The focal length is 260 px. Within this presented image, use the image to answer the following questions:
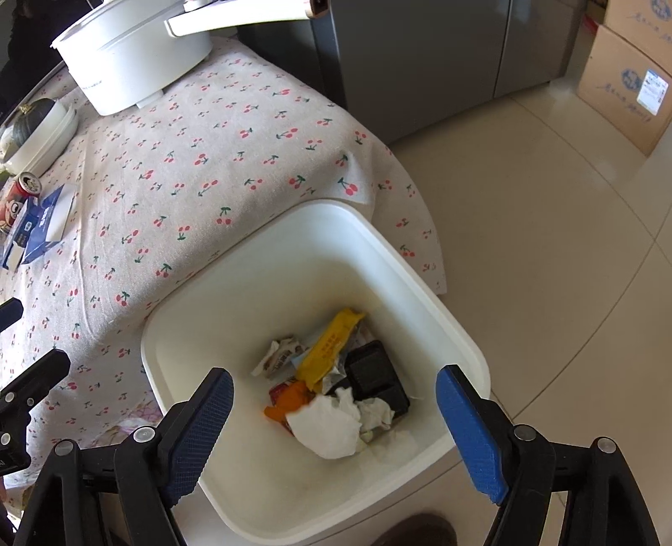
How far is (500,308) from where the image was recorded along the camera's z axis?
46.0cm

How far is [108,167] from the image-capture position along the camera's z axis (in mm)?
267

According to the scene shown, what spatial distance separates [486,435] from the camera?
0.070m

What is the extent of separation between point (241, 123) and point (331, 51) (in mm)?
232

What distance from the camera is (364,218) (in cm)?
24.7

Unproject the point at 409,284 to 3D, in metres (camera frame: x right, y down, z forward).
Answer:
(0.053, 0.002, 0.224)

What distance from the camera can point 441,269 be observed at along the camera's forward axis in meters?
0.415

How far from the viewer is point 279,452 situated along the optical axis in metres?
0.330

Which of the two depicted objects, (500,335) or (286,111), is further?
(500,335)

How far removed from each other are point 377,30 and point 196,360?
1.613ft

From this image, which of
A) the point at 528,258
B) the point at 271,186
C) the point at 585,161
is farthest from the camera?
the point at 585,161

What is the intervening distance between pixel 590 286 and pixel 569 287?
2.34 inches

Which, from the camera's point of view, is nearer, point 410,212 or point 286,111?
point 286,111

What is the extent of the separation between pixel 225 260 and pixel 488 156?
60.5 cm

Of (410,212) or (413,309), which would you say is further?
(410,212)

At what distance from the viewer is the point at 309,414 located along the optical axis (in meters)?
0.356

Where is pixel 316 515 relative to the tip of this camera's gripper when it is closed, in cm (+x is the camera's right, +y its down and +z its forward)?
(-1.6, 12.8, 4.5)

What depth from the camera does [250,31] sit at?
523 mm

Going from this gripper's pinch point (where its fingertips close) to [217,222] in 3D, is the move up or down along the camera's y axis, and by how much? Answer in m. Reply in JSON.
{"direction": "up", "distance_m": 0.078}

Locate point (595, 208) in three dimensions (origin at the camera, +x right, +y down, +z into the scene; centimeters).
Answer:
(59.9, -17.2, 51.6)

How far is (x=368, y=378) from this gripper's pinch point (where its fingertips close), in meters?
0.286

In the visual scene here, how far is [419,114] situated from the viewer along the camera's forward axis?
522 mm

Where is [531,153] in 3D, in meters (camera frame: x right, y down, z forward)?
(0.462, -0.307, 0.585)

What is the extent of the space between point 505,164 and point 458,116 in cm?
18.0

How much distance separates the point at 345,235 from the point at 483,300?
1.020ft

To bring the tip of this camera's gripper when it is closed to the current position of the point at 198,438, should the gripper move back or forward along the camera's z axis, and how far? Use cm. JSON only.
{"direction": "back", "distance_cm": 5.1}

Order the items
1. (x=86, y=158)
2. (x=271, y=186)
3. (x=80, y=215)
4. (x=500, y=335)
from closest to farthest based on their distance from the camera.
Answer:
(x=271, y=186) < (x=80, y=215) < (x=86, y=158) < (x=500, y=335)
